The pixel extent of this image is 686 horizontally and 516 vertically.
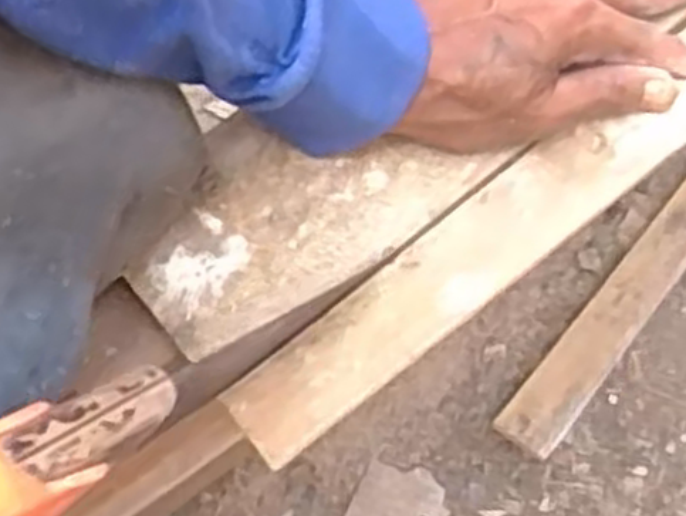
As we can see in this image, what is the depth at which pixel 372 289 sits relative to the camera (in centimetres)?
45.9

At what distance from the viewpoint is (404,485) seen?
2.410 feet

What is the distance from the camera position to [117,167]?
1.333 feet

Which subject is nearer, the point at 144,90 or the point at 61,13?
the point at 61,13

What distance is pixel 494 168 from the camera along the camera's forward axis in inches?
18.63

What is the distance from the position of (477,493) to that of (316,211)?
1.080 ft

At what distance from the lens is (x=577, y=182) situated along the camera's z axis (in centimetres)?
47.3

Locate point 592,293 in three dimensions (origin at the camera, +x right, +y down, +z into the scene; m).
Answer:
(0.174, 0.025, 0.757)

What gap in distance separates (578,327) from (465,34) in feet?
1.143

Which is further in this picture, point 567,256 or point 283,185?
point 567,256

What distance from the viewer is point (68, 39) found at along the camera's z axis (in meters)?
0.357

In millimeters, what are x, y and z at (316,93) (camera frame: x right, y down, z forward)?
(-10, -63, 416)

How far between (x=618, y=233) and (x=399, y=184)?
0.356 metres

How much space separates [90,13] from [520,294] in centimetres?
47.4

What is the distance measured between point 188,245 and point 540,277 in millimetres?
361

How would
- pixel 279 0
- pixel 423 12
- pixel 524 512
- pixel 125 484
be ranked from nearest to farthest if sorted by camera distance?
pixel 279 0, pixel 423 12, pixel 125 484, pixel 524 512

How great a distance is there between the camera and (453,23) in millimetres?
440

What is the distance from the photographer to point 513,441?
0.721 m

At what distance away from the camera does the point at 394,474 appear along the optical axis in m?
0.738

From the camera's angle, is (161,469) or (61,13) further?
(161,469)

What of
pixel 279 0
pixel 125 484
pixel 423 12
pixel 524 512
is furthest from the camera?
pixel 524 512

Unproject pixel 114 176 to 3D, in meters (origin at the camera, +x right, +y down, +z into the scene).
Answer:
(-0.084, -0.030, 0.406)
